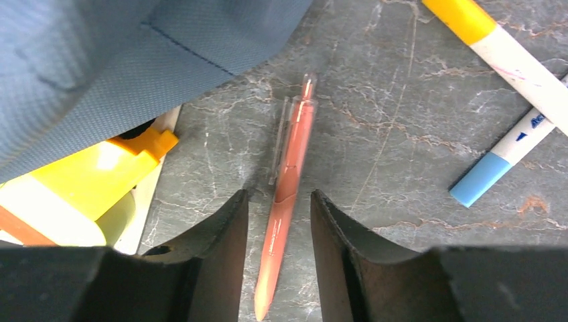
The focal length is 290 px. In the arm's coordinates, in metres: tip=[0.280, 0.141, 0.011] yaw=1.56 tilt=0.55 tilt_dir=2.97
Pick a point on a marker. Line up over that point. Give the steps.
Marker: at (533, 127)
Going straight down, the gripper lands at: (279, 193)
Error right in the image ≈ 0.127 m
Error up in the image ≈ 0.034 m
Image right, in the arm's axes = (cos(yaw), sin(yaw)) = (cos(1.56), sin(1.56)) = (0.011, 1.000)
Image up, in the arm's axes = (-sin(yaw), cos(yaw)) = (-1.000, 0.011)
Move = error right × image right + error up × image up = 0.127 × (0.011, 1.000) + 0.034 × (-1.000, 0.011) = (-0.033, 0.127) m
New position = tip + move = (0.280, 0.141) + (-0.033, 0.127) = (0.247, 0.268) m
Distance to move = √((-0.033)² + 0.127²) = 0.131 m
Lined up to begin with (within 0.02 m)? 0.131 ≥ 0.02, so no
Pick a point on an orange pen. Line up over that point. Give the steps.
Orange pen: at (299, 114)
Going straight down, the gripper lands at: (279, 193)
Error right in the image ≈ 0.011 m
Error up in the image ≈ 0.041 m
Image right, in the arm's axes = (cos(yaw), sin(yaw)) = (cos(1.56), sin(1.56)) = (0.011, 1.000)
Image up, in the arm's axes = (-sin(yaw), cos(yaw)) = (-1.000, 0.011)
Move = error right × image right + error up × image up = 0.011 × (0.011, 1.000) + 0.041 × (-1.000, 0.011) = (-0.041, 0.011) m
New position = tip + move = (0.280, 0.141) + (-0.041, 0.011) = (0.239, 0.152) m
Distance to move = √((-0.041)² + 0.011²) = 0.042 m
Lined up to begin with (within 0.02 m)? 0.042 ≥ 0.02, so no
